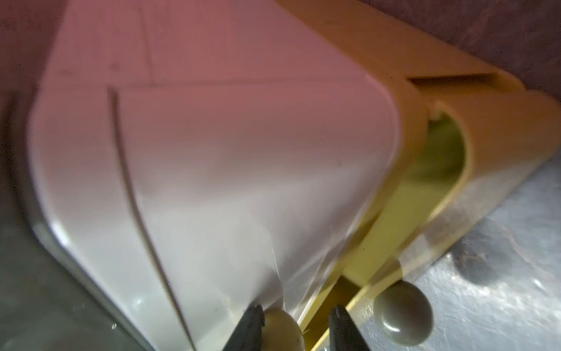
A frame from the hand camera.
Quick one: the olive knob at (403,318) or the yellow bottom drawer at (490,122), which is farther out from the camera? Answer in a sentence. The olive knob is further.
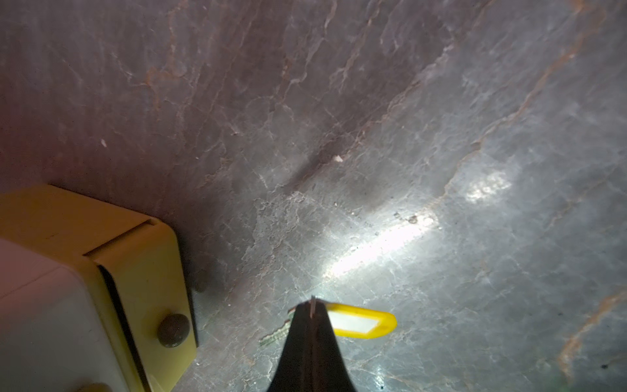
Quick one: the surface at (104,94) or the surface at (50,289), which is farther out from the camera? Answer in a sentence. The surface at (104,94) is further.
